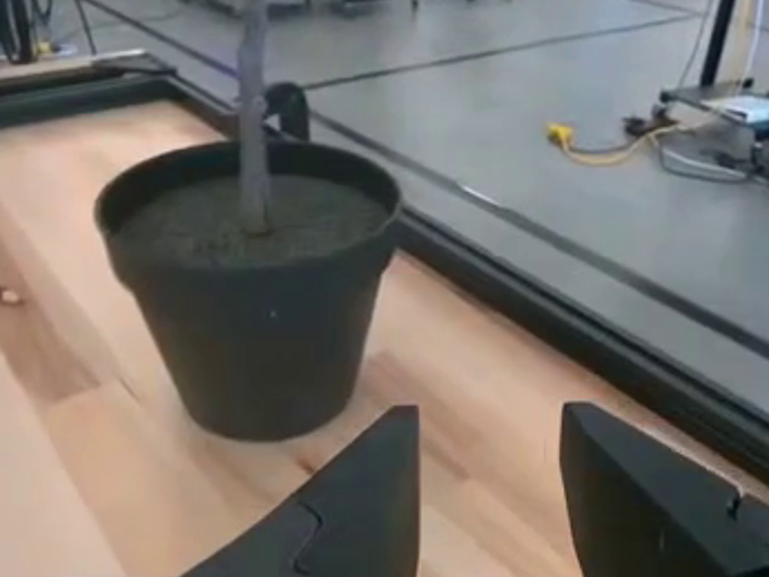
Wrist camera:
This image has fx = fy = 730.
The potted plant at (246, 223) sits 8 inches from the gripper's fingertips.
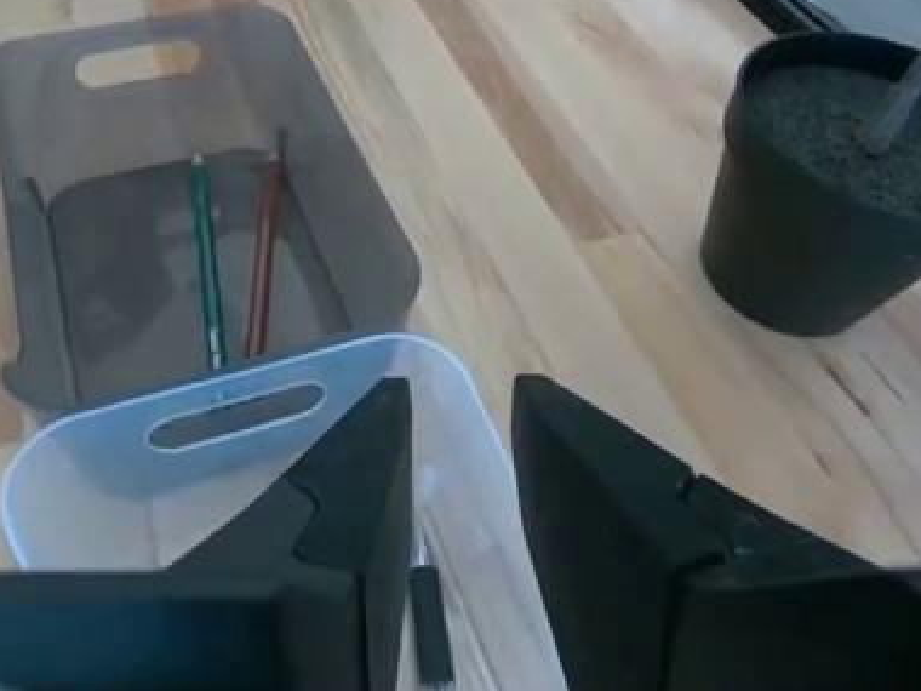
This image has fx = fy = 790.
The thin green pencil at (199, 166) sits 13 inches from the gripper's fingertips.
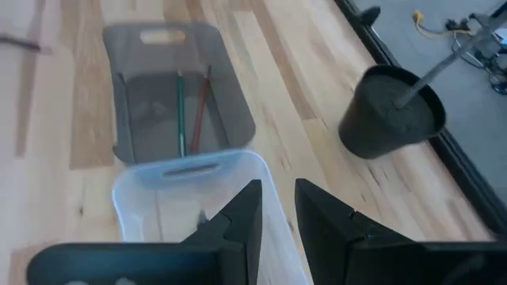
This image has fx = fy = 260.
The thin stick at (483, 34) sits 11 inches from the gripper's fingertips.
